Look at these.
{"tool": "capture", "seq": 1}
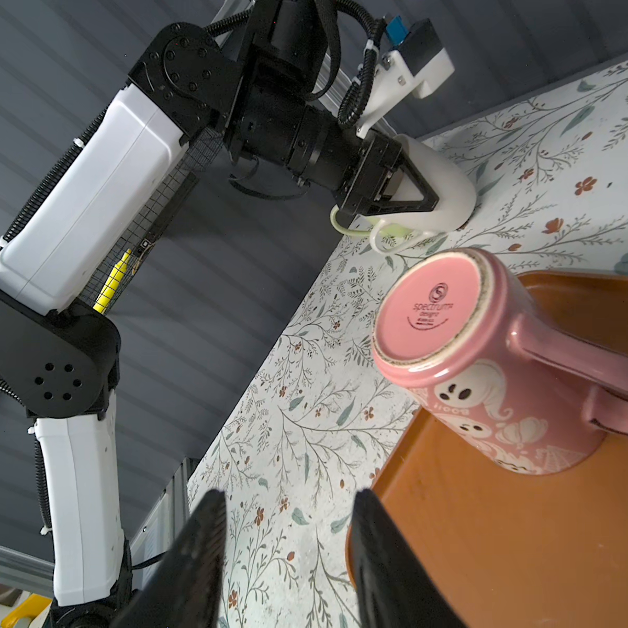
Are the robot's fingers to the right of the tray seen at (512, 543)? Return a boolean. False
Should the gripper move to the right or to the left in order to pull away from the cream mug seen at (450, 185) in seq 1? left
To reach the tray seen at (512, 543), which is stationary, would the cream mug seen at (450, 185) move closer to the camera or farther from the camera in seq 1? closer
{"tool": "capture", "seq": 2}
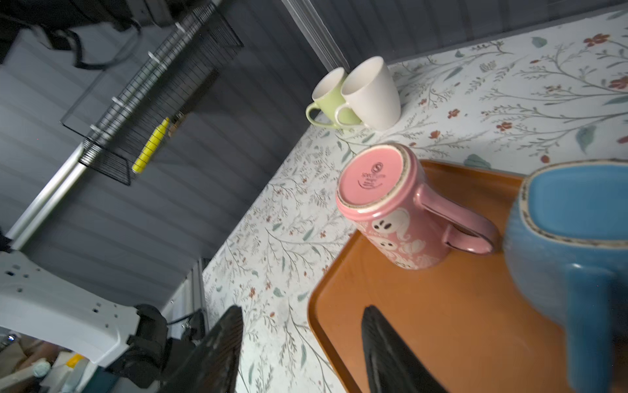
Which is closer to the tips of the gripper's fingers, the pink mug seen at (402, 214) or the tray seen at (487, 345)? pink mug
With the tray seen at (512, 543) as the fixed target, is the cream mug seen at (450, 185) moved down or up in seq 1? down
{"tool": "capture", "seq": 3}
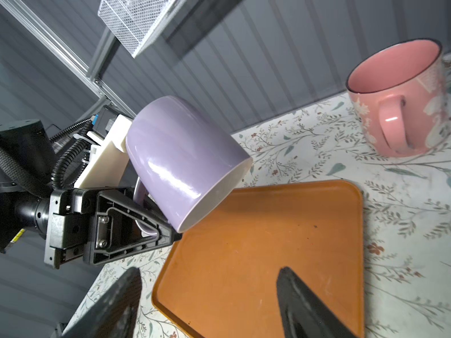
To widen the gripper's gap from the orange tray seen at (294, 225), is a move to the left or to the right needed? left
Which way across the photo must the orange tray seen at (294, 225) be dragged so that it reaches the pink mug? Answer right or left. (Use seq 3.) right
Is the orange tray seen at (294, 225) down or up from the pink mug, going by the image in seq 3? down
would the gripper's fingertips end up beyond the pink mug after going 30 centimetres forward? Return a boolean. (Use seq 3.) True
